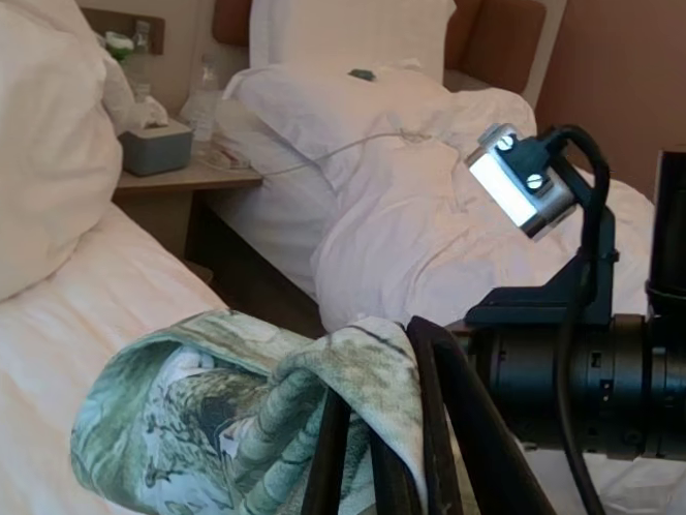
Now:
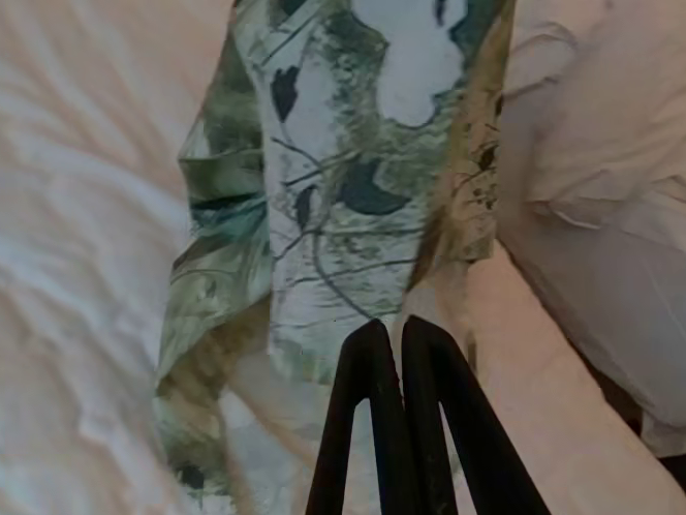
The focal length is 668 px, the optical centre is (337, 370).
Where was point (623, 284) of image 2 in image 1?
out of view
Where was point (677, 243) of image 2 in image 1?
out of view
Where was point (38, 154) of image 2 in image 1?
out of view
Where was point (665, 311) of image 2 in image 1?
out of view
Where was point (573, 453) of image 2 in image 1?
out of view
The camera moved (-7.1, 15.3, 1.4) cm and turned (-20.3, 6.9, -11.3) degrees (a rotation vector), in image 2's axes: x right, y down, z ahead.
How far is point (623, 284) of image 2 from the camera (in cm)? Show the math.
Match in image 1: out of view, so can't triangulate
Depth ≈ 109.5 cm
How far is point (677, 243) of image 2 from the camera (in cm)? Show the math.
Match in image 1: out of view, so can't triangulate
Depth ≈ 102.1 cm
